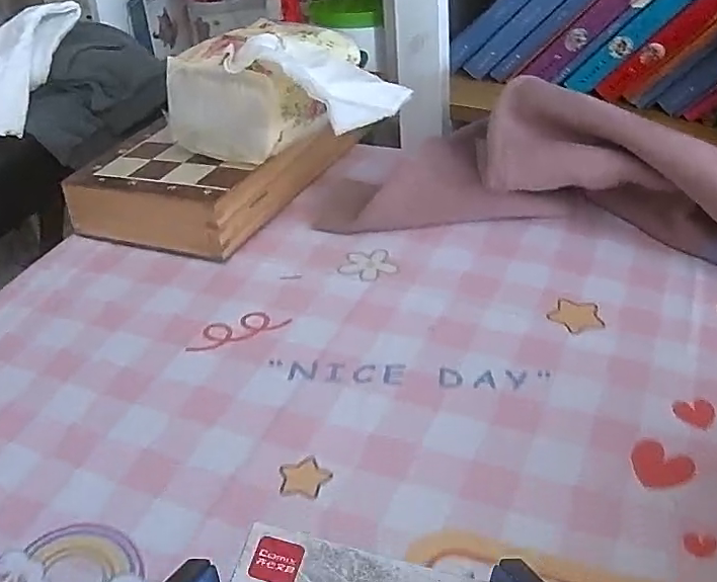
larger camera distance the point at (433, 282) or the point at (214, 454): point at (433, 282)
camera range to the point at (502, 452) (cm): 36.2
Distance (the point at (584, 74), the point at (502, 452)) (cm): 40.6
the point at (654, 265) distance from lens (cm): 49.7
the point at (592, 293) depth (from camera) (cm): 47.2
closer to camera (the point at (176, 14) vs the point at (584, 74)): point at (584, 74)
real distance the point at (433, 282) to the point at (592, 293) (cm): 10.3
